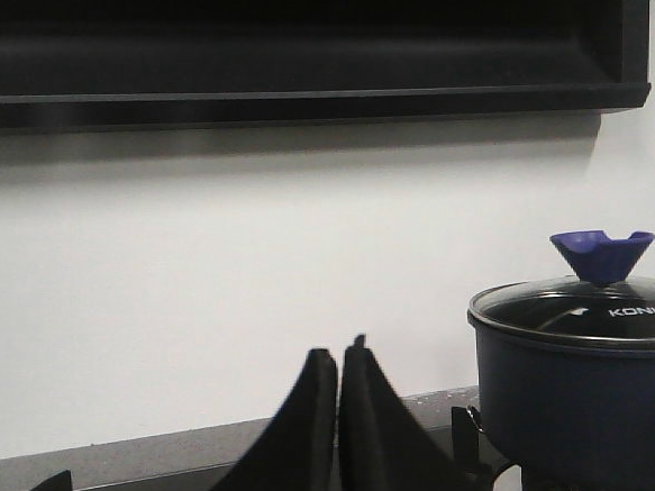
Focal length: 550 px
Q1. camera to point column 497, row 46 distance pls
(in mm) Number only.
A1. 581

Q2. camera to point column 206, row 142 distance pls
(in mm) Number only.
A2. 555

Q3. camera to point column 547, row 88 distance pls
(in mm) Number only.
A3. 558

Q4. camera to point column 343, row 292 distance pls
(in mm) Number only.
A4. 598

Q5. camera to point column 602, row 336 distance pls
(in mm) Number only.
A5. 286

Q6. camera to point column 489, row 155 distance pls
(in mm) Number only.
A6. 620

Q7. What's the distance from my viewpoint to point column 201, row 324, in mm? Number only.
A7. 569

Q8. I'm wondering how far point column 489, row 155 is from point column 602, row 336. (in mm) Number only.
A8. 368

